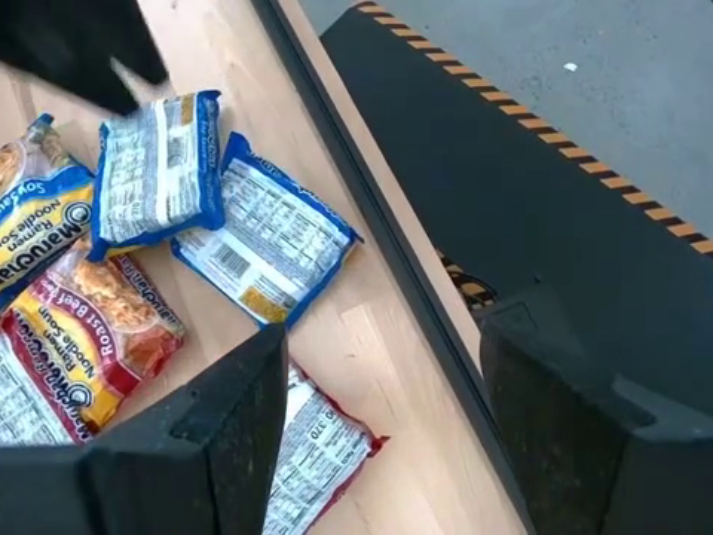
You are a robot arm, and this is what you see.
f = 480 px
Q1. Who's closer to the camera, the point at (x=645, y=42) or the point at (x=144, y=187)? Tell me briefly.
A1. The closer one is the point at (x=144, y=187).

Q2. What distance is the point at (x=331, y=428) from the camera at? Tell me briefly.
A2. The point at (x=331, y=428) sits about 325 mm away.

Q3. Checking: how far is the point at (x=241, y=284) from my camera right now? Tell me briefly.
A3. Approximately 359 mm.

